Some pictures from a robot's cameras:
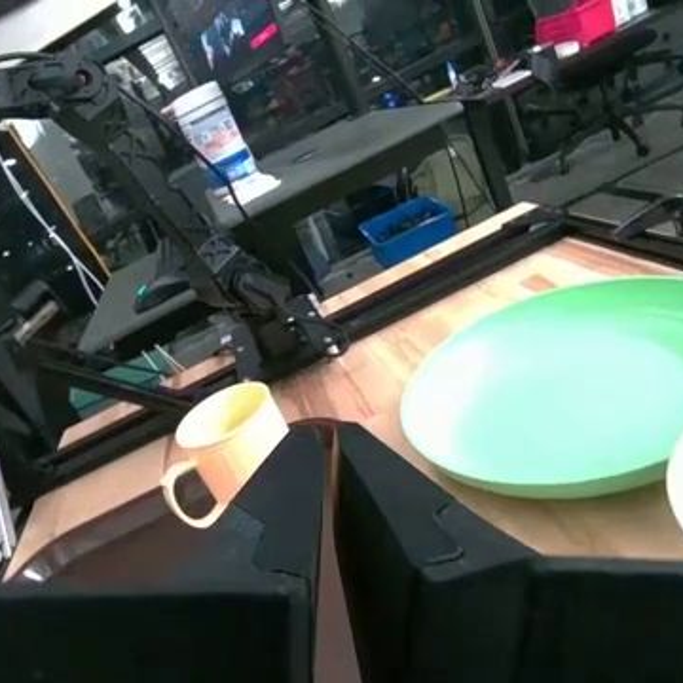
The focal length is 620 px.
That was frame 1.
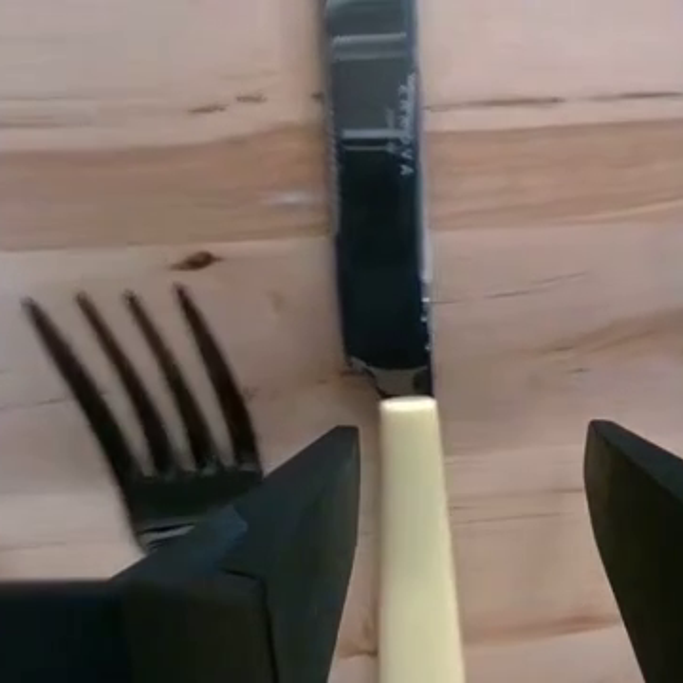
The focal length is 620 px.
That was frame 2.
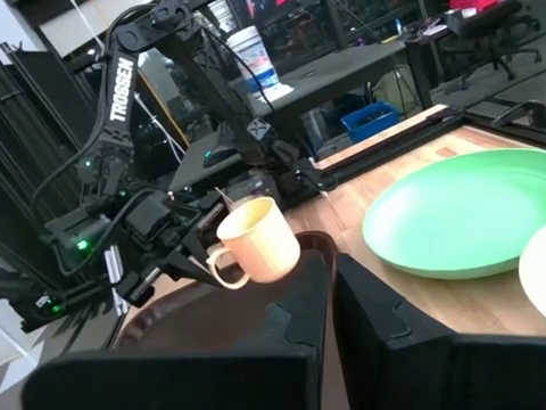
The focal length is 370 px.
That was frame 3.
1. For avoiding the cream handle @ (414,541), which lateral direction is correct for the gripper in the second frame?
Right
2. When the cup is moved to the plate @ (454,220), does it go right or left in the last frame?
Right
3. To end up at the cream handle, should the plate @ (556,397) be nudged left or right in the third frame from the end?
Left
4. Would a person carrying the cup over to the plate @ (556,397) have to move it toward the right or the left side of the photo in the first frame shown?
Right
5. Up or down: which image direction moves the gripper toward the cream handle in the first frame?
Down
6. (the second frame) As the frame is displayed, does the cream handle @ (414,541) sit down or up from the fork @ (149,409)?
Down
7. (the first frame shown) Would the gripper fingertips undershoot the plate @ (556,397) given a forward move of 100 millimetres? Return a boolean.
True
